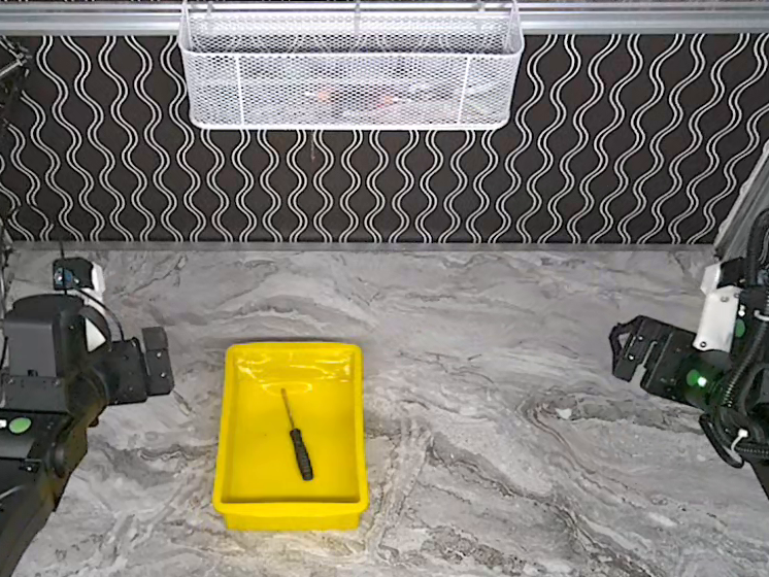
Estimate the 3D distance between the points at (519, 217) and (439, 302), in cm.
20.1
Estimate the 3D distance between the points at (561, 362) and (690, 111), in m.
0.40
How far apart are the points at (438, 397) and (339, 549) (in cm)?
26.0
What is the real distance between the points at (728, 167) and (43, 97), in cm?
99.9
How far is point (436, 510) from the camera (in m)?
0.95
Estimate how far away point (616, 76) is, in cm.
104.2
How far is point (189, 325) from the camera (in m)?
1.13
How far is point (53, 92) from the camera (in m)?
1.06
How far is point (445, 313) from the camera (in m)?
1.15
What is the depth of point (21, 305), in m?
0.63
